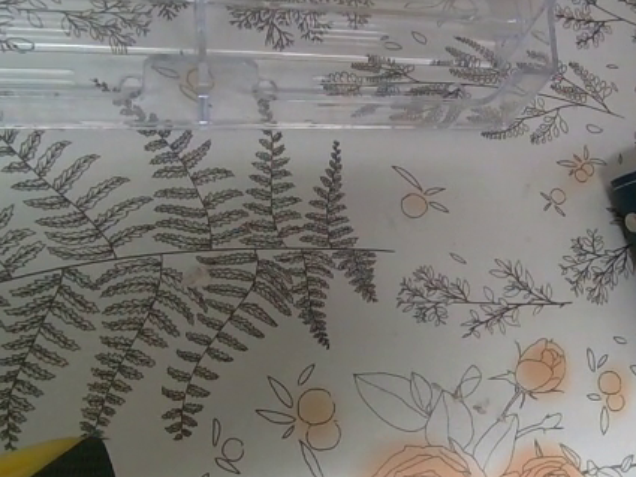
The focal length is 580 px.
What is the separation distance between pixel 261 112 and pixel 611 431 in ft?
0.49

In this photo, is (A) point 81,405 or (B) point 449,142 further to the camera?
(B) point 449,142

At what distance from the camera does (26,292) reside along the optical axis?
0.15m

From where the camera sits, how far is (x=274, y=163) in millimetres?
174

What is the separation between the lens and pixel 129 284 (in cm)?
16.0

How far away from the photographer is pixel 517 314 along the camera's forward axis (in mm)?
179

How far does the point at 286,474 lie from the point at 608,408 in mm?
105

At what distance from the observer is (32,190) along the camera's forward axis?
0.16 metres

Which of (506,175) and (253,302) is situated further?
(506,175)

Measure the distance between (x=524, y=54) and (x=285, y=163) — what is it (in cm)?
9.4

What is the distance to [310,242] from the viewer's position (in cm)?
17.1

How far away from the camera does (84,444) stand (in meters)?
0.09

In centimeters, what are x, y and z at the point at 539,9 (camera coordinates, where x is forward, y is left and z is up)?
(20.1, -7.9, 8.2)

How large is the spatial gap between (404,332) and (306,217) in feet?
0.15

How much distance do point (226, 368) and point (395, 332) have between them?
0.161 feet

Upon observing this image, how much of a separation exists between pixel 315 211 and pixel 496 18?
0.315ft

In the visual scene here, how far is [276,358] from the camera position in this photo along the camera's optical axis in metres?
0.16

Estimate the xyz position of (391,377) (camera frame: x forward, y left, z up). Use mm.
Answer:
(168, -22, -41)

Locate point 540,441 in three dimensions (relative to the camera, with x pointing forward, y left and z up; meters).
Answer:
(0.173, -0.069, -0.063)

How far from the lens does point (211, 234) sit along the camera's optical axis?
167 mm

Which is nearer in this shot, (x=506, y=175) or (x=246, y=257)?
(x=246, y=257)
